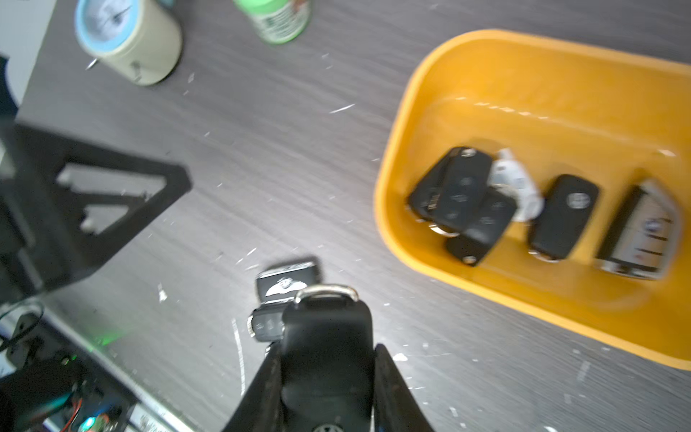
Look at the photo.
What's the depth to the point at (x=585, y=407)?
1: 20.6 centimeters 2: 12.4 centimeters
1
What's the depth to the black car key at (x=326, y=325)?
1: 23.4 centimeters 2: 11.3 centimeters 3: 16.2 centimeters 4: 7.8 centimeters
4
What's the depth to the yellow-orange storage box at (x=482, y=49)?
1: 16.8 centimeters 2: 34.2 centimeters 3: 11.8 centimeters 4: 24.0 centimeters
1
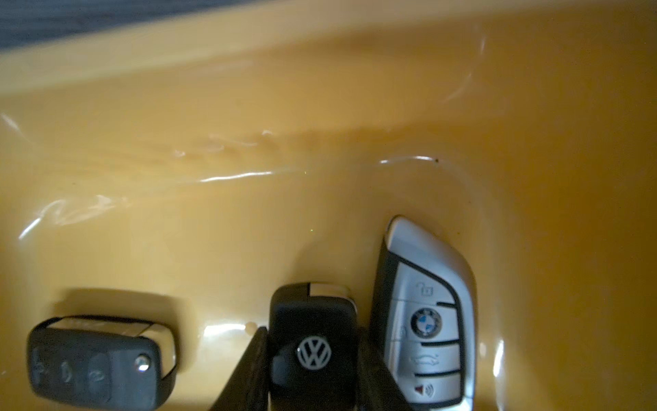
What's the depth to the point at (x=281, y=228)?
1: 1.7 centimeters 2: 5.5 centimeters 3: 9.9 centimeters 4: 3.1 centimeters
3
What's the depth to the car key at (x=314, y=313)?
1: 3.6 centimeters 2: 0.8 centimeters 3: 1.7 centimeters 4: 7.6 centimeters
4
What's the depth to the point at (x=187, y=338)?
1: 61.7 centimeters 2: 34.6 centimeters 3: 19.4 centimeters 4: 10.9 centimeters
4
